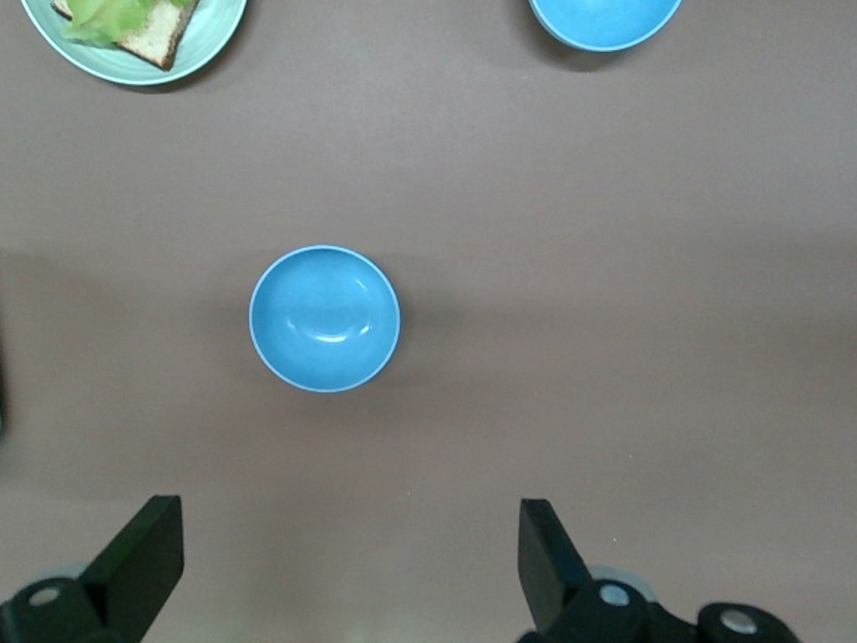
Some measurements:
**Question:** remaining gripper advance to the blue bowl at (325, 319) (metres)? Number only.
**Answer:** 0.388

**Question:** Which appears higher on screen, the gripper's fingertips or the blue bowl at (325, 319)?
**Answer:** The blue bowl at (325, 319).

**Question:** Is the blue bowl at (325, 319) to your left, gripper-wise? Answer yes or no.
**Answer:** Yes.

